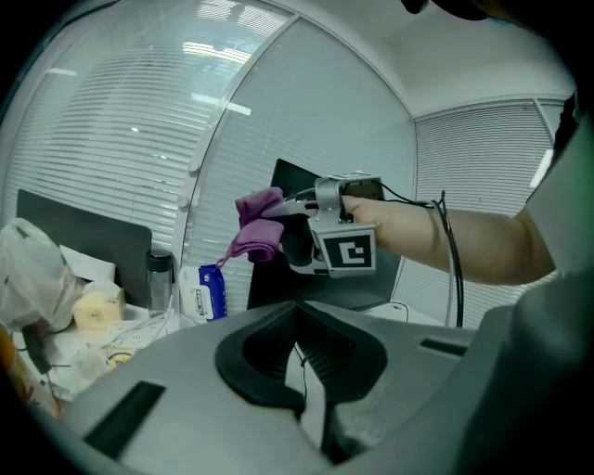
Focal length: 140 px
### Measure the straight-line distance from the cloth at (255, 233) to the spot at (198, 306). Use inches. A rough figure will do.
Approximately 12 inches.

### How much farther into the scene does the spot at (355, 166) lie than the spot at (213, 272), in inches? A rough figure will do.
Close to 11 inches.

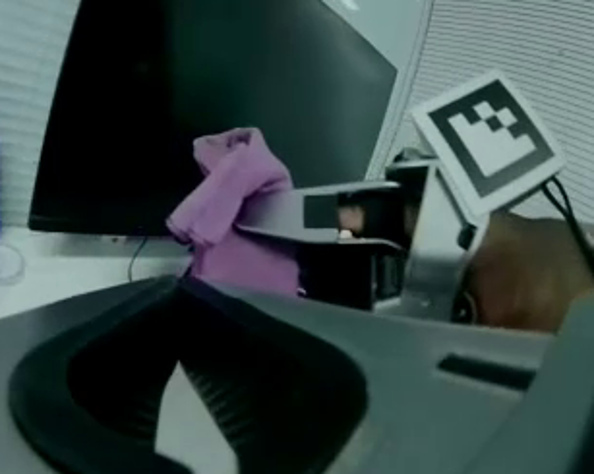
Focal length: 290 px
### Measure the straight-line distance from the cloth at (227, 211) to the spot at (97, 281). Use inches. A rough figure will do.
Approximately 11 inches.

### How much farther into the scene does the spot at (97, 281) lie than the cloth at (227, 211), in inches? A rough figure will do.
Close to 6 inches.

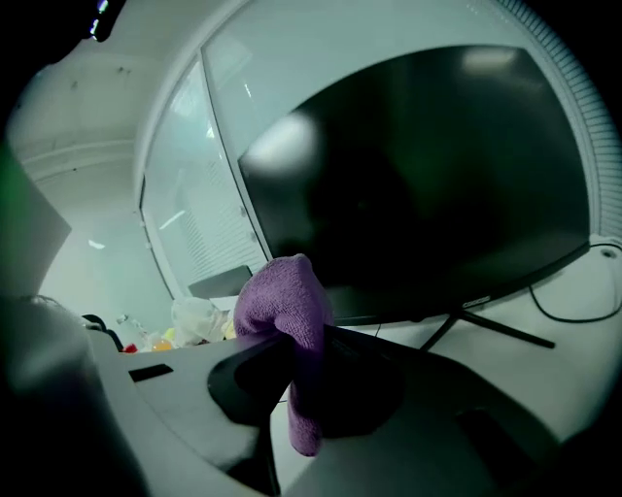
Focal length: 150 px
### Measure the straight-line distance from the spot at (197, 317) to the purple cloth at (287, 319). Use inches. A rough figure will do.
Approximately 24 inches.

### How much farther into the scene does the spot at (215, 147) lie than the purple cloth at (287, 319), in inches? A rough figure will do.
Close to 15 inches.

